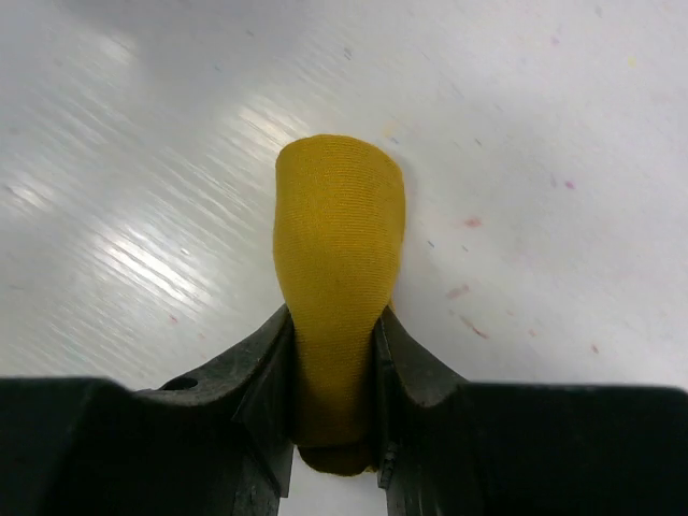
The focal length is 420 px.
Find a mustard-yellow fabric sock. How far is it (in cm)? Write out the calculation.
Location: (340, 214)
Endpoints: (329, 470), (343, 136)
Apparent span = √((343 - 329)² + (470 - 136)²) = 334 px
Physical span ≈ 9.0 cm
Distance from the camera = focal length · physical span / apparent span = 420 · 9.0 / 334 = 11.3 cm
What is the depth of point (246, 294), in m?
0.156
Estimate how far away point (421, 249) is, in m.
0.161
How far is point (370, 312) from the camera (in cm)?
11.2
